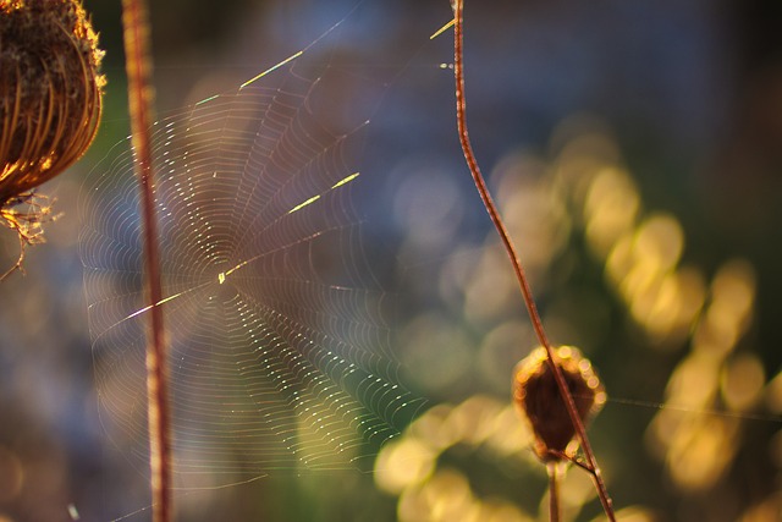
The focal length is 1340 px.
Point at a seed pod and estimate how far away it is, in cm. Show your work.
Position in the image: (551, 402)
Opposite edges: (554, 460), (560, 346)
Size in pixels = √((560 - 554)² + (460 - 346)²) = 114 px
Physical size ≈ 5.0 cm
Distance = focal length · physical size / size in pixels = 1340 · 5.0 / 114 = 58.8 cm
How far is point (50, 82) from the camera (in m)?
0.548
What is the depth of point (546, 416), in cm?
58.3
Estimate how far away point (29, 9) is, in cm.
55.3
